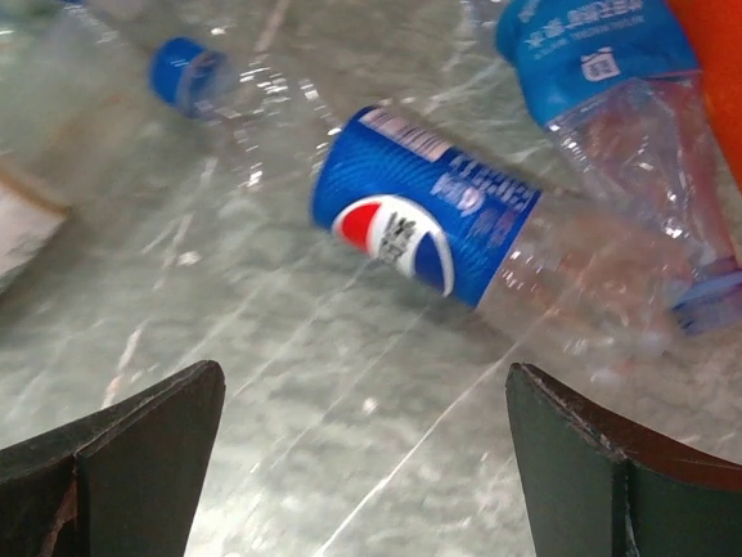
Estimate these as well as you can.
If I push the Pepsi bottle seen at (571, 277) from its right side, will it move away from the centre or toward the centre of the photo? Toward the centre
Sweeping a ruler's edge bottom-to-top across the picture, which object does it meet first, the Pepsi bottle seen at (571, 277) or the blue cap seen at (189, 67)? The Pepsi bottle
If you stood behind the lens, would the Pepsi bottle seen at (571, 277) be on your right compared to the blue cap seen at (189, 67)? Yes
